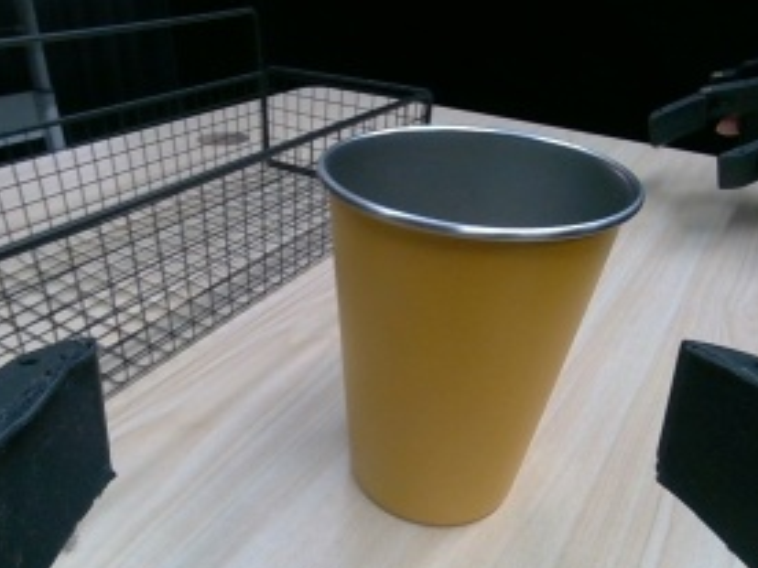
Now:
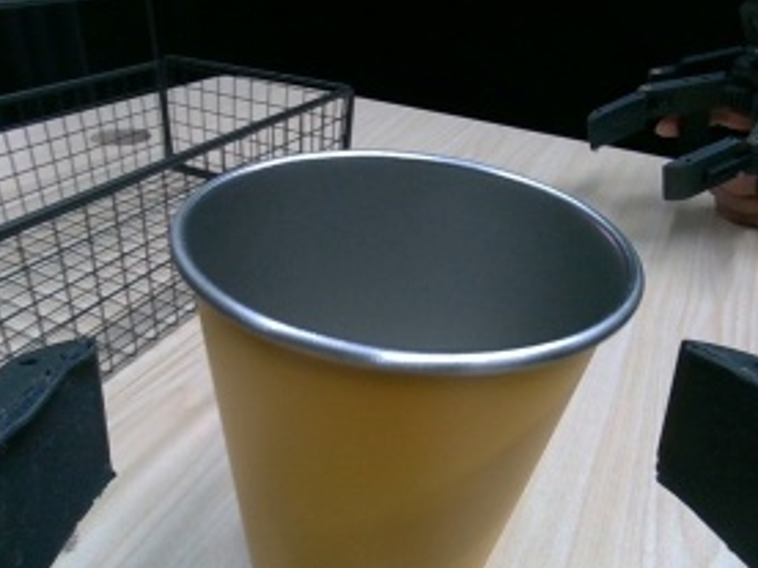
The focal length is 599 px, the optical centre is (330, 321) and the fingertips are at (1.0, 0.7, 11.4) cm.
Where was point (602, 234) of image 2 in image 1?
[618, 175]
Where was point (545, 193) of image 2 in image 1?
[581, 153]
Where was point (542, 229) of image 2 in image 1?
[578, 179]
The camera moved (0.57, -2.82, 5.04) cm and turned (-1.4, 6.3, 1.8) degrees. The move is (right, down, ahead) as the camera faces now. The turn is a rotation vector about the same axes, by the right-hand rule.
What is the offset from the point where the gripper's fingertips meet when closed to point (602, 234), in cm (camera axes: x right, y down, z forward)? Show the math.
Same point in image 1: (618, 175)
Lens distortion: small
Corrected for the turn = (618, 175) rotated by (1.4, -6.3, -1.8) degrees = (538, 159)
Shift in y = 159 - 234 = -75 px
Pixels from centre = 159 - 321 = -162 px
Depth = (focal length * move down - pixels from centre * move ahead) / shift = (599 * (-2.82) - (-162) * 5.04) / (-75) = (-1689.18 - (-816.48)) / (-75) = -872.7 / (-75) = 11.6 cm
Right of the camera = (x - centre x) * depth / focal length = (602 - 330) * 11.6 / 599 = 5.3 cm
Down from the camera = (y - centre y) * depth / focal length = (234 - 321) * 11.6 / 599 = -1.7 cm
From the fingertips = (right, down, depth) - fingertips = (5.3, -1.7, 11.6) - (1.0, 0.7, 11.4) = (4.3, -2.4, 0.2) cm
Between the fingers? no
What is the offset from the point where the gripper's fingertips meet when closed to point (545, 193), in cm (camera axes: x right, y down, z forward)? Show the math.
Same point in image 1: (581, 153)
Lens distortion: small
Corrected for the turn = (581, 153) rotated by (1.4, -6.3, -1.8) degrees = (503, 137)
Shift in y = 137 - 193 = -56 px
Pixels from centre = 137 - 321 = -184 px
Depth = (focal length * move down - pixels from centre * move ahead) / shift = (599 * (-2.82) - (-184) * 5.04) / (-56) = (-1689.18 - (-927.36)) / (-56) = -761.82 / (-56) = 13.6 cm
Right of the camera = (x - centre x) * depth / focal length = (545 - 330) * 13.6 / 599 = 4.9 cm
Down from the camera = (y - centre y) * depth / focal length = (193 - 321) * 13.6 / 599 = -2.9 cm
From the fingertips = (right, down, depth) - fingertips = (4.9, -2.9, 13.6) - (1.0, 0.7, 11.4) = (3.9, -3.6, 2.2) cm
Between the fingers? no
